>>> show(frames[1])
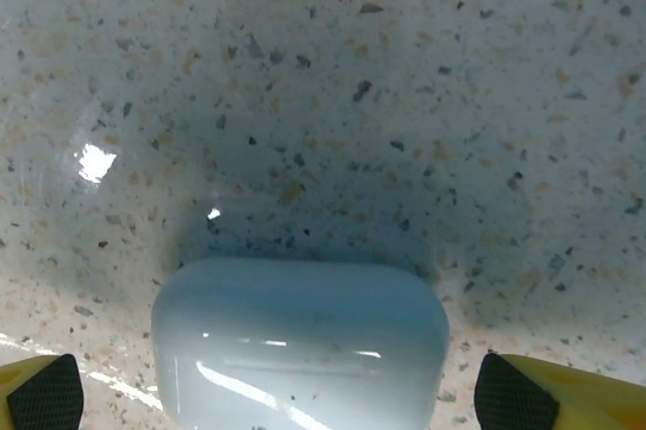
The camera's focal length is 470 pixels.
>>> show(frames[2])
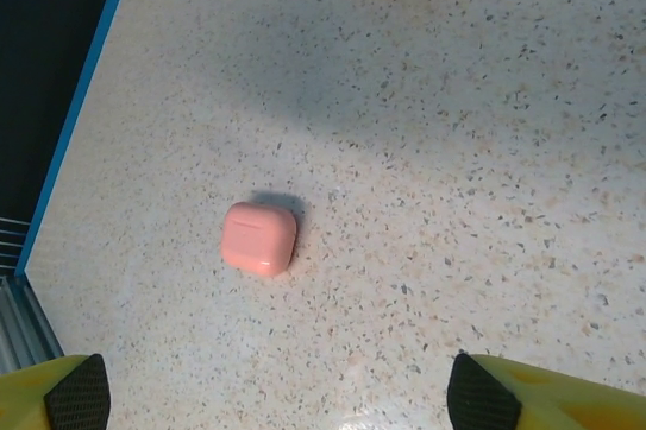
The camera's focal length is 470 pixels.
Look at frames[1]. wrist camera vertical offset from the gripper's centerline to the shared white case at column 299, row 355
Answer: 0.8 cm up
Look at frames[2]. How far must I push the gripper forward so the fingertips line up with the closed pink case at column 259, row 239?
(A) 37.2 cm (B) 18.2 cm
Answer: (B) 18.2 cm
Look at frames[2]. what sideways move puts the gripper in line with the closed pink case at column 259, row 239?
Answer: 0.9 cm left
